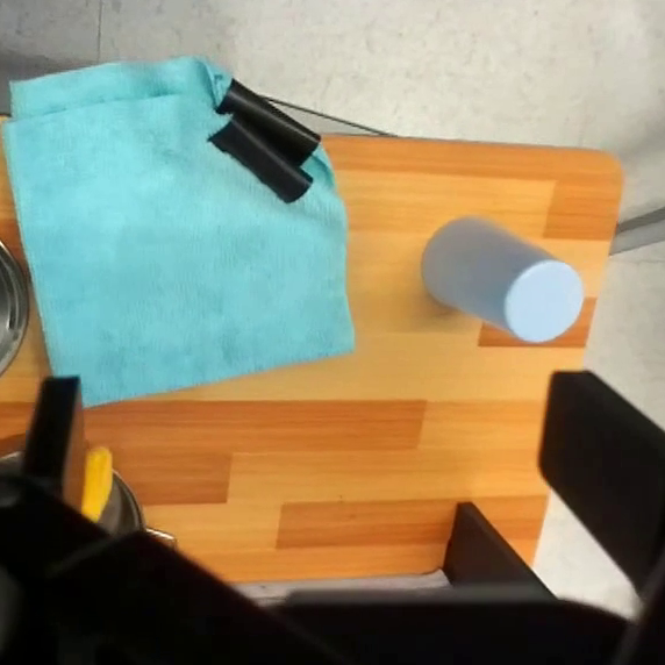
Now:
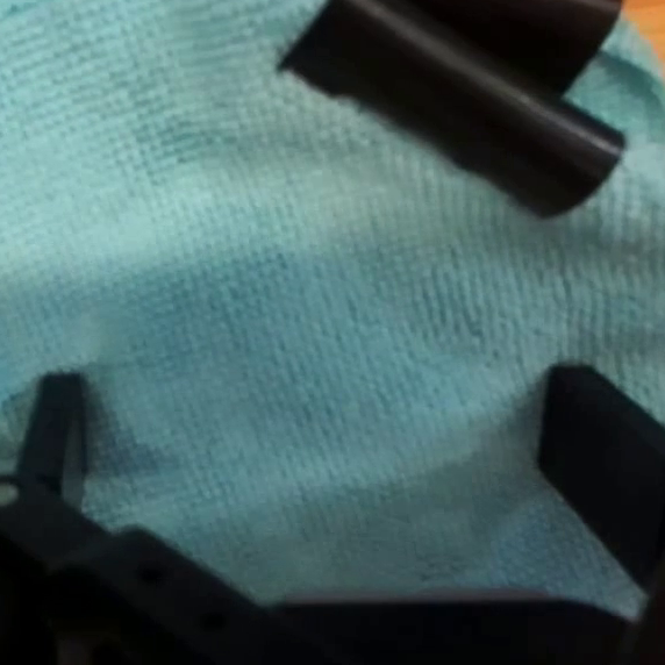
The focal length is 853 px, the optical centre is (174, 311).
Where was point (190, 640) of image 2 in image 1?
on the gripper
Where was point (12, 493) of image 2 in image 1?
on the gripper
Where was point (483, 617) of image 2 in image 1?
on the gripper
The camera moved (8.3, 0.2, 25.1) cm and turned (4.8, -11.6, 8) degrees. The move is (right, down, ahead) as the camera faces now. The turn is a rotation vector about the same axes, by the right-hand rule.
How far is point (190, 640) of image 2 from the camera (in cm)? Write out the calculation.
Same point in image 1: it moves with the camera, so can't triangulate
Depth: about 8.0 cm
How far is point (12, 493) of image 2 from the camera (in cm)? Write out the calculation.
Same point in image 1: it moves with the camera, so can't triangulate
Depth: about 11.3 cm
